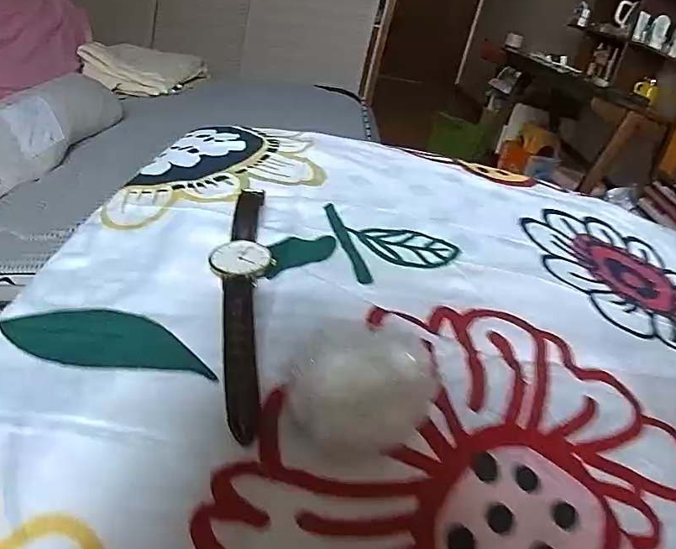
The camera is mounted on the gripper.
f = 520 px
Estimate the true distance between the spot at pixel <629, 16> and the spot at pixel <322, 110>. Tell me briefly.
That's roughly 54.9 inches.
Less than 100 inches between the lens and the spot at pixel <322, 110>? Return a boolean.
True
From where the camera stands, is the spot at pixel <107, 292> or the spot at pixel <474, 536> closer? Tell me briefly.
The closer one is the spot at pixel <474, 536>.
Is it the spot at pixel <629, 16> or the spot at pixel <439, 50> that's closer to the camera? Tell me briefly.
That's the spot at pixel <629, 16>.
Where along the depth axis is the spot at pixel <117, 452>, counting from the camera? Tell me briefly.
Somewhere near 6.2 inches.
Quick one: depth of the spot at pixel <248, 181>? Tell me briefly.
Its depth is about 13.5 inches.
